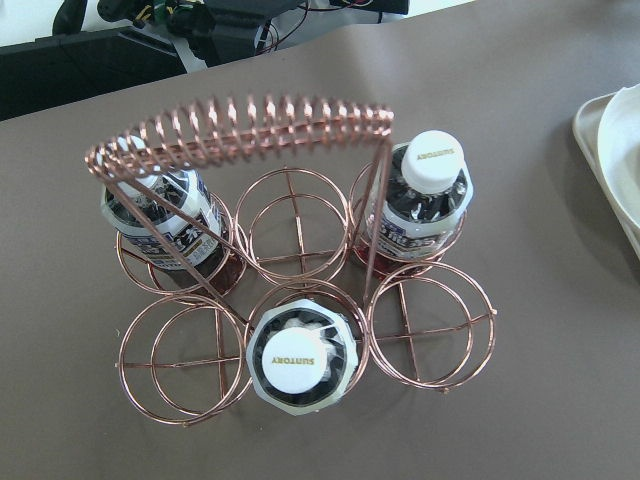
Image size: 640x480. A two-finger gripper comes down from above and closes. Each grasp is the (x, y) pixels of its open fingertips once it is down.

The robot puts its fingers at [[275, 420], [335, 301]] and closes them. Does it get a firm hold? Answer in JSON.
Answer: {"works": true}

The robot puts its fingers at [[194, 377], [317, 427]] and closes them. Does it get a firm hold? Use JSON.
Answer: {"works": false, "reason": "slips"}

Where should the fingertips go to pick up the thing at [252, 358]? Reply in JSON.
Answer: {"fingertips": [[276, 428], [326, 291]]}

